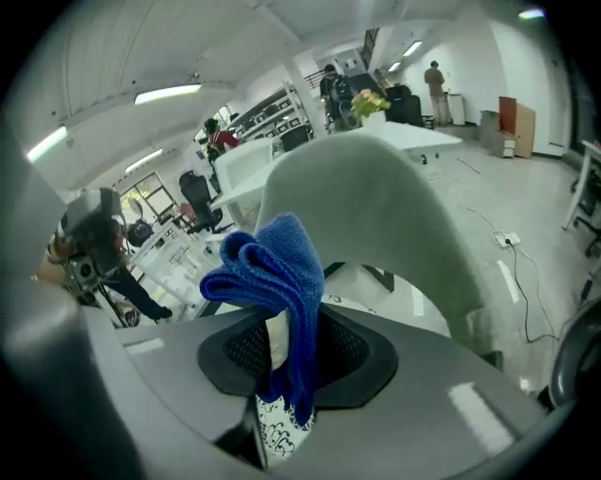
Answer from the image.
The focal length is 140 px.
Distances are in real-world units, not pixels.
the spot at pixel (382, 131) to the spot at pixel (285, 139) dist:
2.22m
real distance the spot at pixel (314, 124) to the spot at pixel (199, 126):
3.79m
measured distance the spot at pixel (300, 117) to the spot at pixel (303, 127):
0.67m
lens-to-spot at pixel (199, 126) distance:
3.30m
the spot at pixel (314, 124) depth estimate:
2.62m
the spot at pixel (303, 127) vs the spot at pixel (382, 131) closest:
The spot at pixel (382, 131)
